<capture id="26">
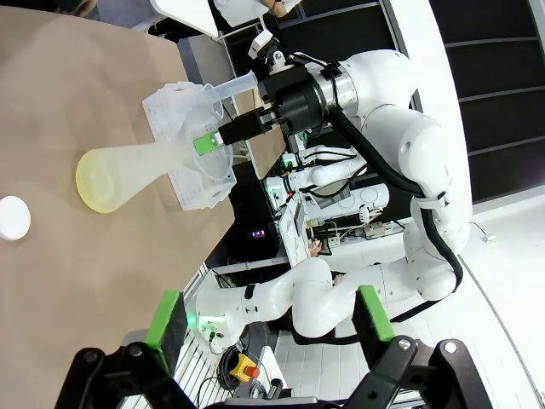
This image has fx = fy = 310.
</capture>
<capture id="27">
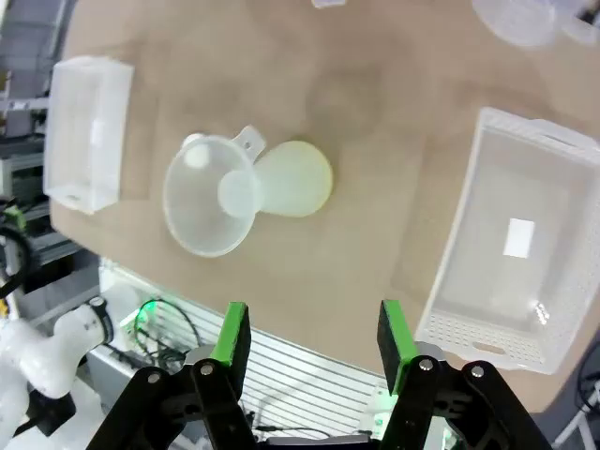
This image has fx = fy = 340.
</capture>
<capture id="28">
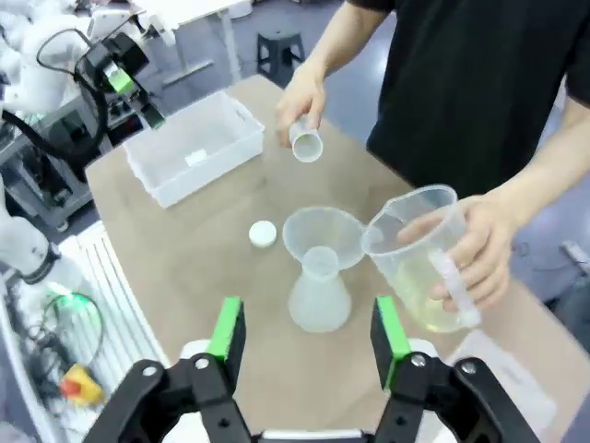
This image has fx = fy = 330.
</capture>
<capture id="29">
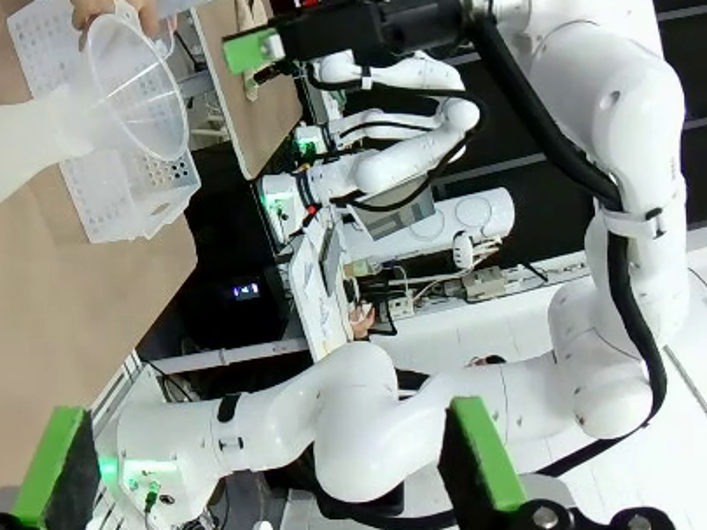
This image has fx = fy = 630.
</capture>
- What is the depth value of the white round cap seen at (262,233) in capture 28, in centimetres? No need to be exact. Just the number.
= 63
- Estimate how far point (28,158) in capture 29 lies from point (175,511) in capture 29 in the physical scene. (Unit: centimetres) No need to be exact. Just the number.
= 66
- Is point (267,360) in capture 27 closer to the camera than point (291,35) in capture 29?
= No.
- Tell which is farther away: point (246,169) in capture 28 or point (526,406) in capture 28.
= point (246,169) in capture 28
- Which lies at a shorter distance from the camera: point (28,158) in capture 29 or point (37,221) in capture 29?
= point (28,158) in capture 29
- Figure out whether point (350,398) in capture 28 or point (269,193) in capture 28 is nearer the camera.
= point (350,398) in capture 28
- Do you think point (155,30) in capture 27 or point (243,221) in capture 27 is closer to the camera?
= point (243,221) in capture 27
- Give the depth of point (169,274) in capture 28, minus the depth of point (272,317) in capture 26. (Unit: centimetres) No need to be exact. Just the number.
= -22
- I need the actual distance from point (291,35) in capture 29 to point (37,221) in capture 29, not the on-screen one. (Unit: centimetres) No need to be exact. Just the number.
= 33
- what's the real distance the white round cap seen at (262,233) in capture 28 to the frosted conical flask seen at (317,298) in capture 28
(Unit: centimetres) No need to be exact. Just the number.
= 20
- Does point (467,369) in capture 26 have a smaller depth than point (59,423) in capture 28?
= Yes.
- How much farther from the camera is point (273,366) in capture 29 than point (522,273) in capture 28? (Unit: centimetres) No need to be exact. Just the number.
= 103
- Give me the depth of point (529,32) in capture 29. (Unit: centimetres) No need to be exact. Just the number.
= 46
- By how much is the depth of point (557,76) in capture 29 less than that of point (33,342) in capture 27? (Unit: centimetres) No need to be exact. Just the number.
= 9
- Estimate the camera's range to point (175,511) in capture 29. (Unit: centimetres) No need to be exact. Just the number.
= 86
